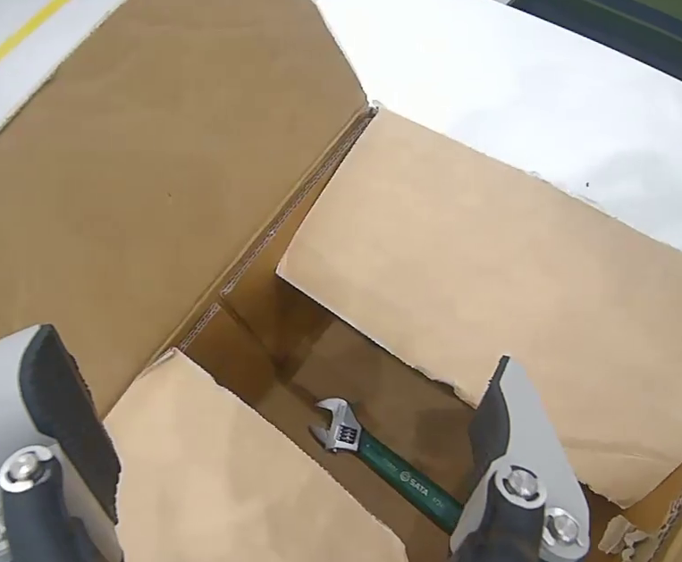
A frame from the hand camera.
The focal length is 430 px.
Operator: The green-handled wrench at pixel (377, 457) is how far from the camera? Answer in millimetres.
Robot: 327
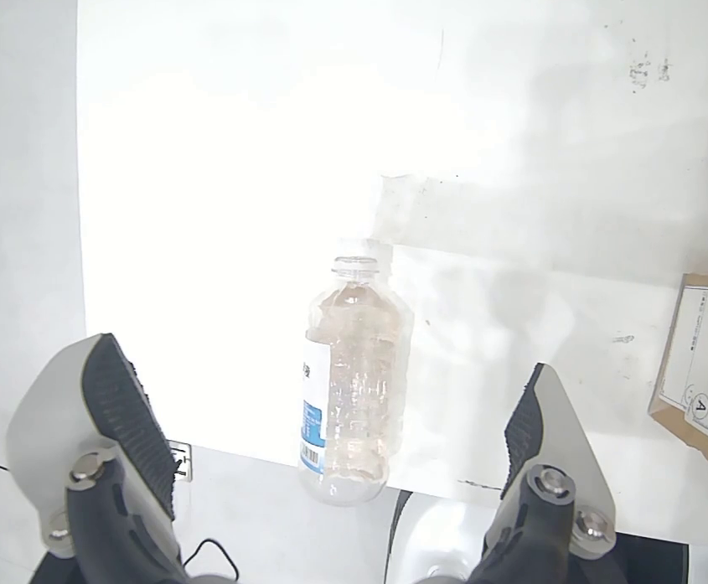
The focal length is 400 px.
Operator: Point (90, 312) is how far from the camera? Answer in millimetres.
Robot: 341
